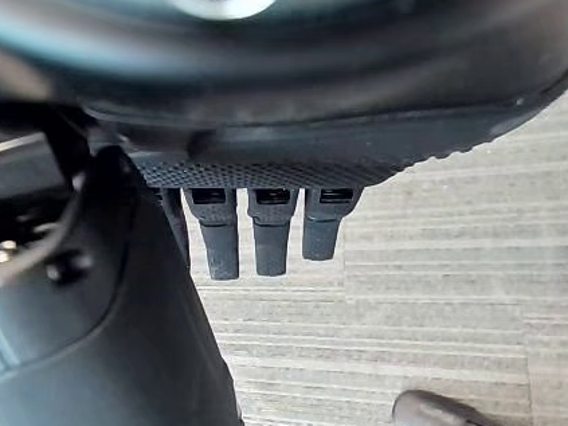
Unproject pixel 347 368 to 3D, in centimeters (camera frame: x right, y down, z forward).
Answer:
(9.8, 24.7, 63.9)

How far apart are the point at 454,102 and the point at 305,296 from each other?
636 mm

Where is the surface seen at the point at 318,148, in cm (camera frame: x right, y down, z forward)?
(0.6, -1.1, 7.1)

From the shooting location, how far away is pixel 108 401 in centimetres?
5.4

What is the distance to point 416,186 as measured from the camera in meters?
0.669

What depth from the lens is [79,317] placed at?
4.9 cm

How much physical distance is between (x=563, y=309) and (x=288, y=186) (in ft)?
2.116

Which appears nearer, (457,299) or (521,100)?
(521,100)

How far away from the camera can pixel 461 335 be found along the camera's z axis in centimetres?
60.9

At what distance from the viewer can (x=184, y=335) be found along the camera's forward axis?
6.7cm

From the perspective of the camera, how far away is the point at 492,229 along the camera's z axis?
24.73 inches

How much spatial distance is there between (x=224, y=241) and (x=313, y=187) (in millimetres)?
76

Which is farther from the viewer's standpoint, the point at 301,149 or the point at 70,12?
the point at 301,149

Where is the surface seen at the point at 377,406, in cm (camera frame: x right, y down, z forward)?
(14.2, 29.5, 61.8)

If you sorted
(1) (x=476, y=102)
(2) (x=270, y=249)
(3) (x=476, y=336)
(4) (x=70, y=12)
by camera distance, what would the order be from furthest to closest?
1. (3) (x=476, y=336)
2. (2) (x=270, y=249)
3. (1) (x=476, y=102)
4. (4) (x=70, y=12)

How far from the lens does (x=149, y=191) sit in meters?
0.067

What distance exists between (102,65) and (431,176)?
26.44 inches

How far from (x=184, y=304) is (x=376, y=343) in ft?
2.032

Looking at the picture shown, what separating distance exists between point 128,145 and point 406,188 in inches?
25.52

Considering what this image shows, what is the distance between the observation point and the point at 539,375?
0.579m

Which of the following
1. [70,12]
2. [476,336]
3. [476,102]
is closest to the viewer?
[70,12]

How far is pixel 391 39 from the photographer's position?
0.169 ft
